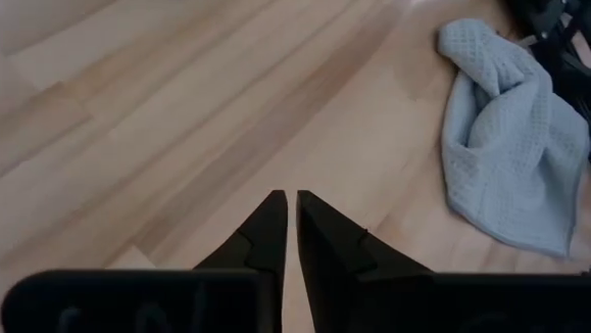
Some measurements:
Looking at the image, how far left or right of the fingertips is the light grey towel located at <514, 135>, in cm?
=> Right: 25.4 cm.
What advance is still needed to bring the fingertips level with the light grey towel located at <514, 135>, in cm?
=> 23.8 cm.
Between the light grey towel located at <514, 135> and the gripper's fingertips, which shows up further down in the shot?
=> The gripper's fingertips.
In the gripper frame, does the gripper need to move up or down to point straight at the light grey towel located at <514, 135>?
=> Down.
